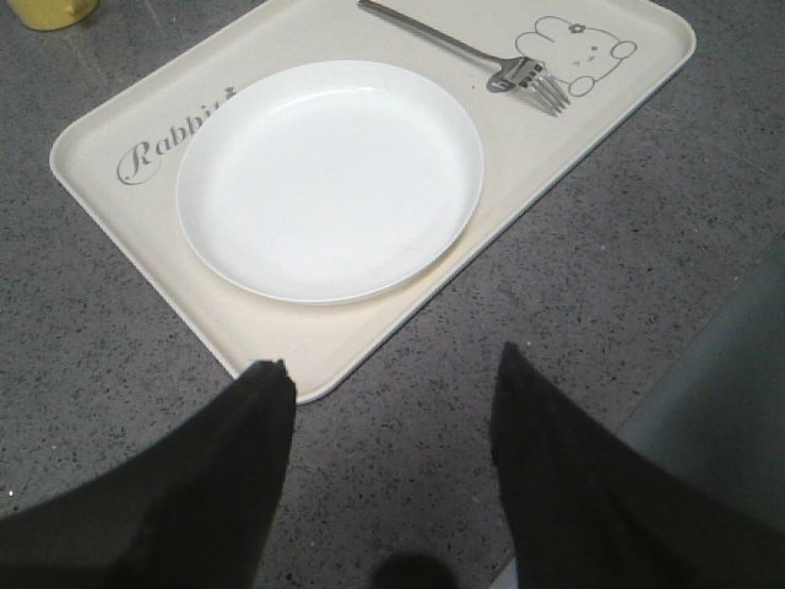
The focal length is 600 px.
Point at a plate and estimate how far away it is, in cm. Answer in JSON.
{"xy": [331, 180], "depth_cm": 37.6}
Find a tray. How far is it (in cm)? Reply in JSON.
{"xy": [615, 49], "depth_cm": 41.8}
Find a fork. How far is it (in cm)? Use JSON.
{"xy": [524, 73], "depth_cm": 41.0}
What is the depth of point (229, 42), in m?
0.455
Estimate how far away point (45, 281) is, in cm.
36.0
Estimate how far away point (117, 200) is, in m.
0.386
